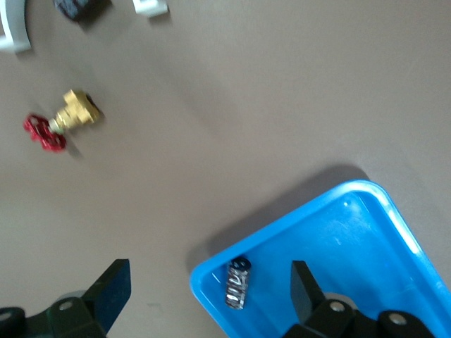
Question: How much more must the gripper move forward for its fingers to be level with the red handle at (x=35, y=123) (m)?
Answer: 0.158

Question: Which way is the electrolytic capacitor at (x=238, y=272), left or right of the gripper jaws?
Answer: right

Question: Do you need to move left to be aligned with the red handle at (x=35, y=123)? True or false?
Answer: True

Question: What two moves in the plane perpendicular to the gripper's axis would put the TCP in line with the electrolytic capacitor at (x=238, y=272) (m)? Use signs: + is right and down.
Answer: [0.023, 0.077]

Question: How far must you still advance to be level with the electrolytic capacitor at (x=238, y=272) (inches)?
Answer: 6.5

